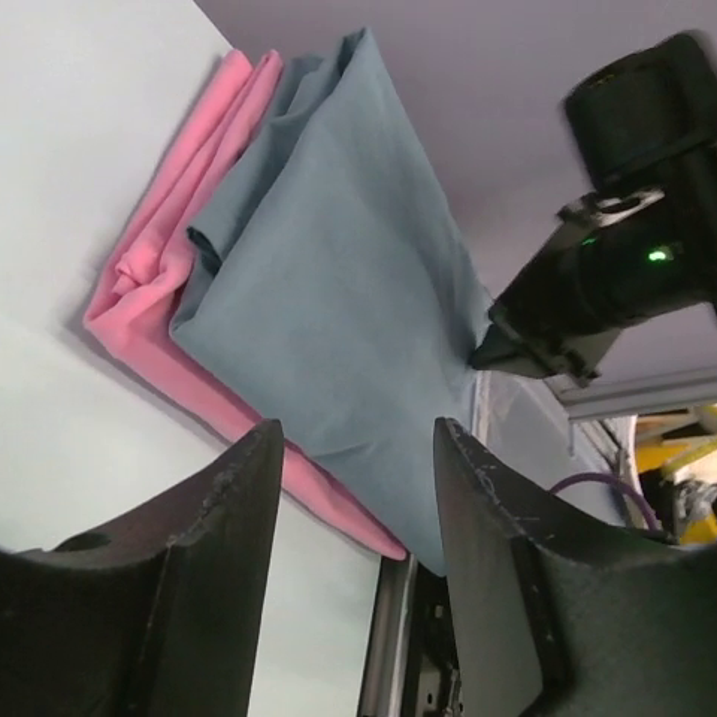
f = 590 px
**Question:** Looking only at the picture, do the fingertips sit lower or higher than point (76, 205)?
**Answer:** lower

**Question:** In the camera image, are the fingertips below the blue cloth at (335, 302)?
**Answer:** yes

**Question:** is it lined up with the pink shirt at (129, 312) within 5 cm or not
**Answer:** no

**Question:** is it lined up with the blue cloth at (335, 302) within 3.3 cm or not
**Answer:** no

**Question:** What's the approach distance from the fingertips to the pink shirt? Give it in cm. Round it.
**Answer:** 8 cm

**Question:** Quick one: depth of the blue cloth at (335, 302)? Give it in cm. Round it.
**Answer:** 29 cm

